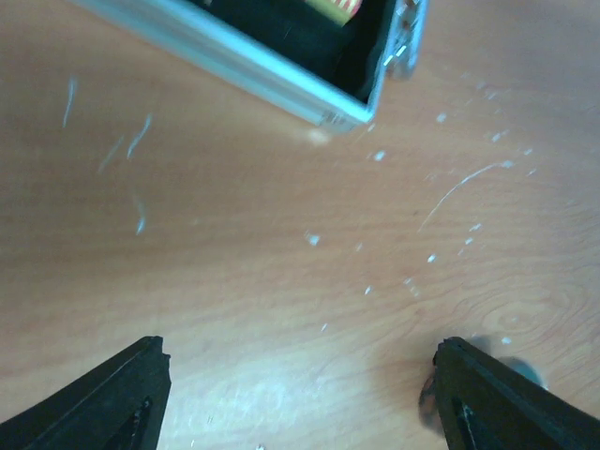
the point at (282, 244) depth from viewpoint ... 19.9 centimeters.
nearer the camera, the point at (413, 333) or the point at (137, 404) ... The point at (137, 404).
the point at (207, 67) depth (from camera) ... 18.0 centimeters.
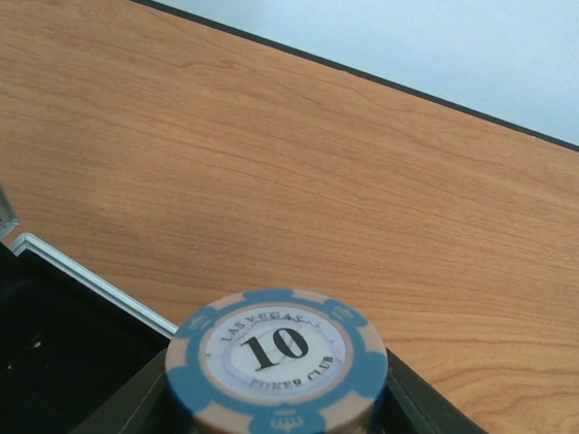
the point at (232, 312) depth from viewpoint ... 8.6 centimeters.
nearer the camera, the point at (49, 403) or the point at (339, 1) ... The point at (49, 403).
the point at (350, 111) depth (from camera) ... 25.2 centimeters.
